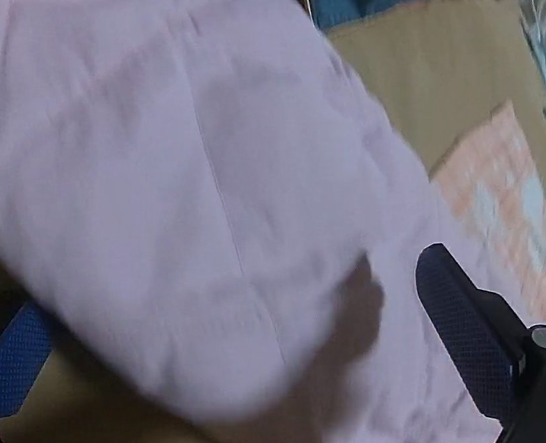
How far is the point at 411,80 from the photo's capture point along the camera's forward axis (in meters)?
0.288

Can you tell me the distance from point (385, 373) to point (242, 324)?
0.188ft

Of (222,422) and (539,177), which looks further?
(539,177)

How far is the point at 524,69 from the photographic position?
72.4cm

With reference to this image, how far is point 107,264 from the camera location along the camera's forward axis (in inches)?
3.53

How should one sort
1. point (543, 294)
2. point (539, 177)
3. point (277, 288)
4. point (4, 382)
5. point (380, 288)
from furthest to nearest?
1. point (539, 177)
2. point (543, 294)
3. point (380, 288)
4. point (277, 288)
5. point (4, 382)

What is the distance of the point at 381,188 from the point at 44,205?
0.117 metres

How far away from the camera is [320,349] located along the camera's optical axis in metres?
0.120

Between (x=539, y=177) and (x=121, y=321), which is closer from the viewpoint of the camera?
(x=121, y=321)

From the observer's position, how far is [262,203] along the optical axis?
11.7 centimetres

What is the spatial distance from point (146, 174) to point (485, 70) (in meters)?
0.501

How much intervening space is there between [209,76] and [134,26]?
2.7 cm

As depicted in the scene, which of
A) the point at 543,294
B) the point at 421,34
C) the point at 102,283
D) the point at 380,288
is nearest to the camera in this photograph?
the point at 102,283

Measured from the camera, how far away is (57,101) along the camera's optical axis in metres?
0.086

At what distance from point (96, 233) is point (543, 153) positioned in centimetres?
71.9

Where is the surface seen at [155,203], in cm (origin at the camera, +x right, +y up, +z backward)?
(-2.9, 0.4, -9.9)

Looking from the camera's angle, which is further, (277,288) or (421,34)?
(421,34)

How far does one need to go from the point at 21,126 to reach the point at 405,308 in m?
0.136

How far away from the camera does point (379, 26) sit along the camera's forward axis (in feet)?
0.912

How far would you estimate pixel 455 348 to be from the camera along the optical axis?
94 mm

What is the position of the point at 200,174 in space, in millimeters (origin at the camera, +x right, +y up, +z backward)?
(-19, 12, -108)

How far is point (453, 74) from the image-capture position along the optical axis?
1.181 ft

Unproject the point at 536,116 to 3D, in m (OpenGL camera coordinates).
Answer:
(0.504, 0.172, -0.644)
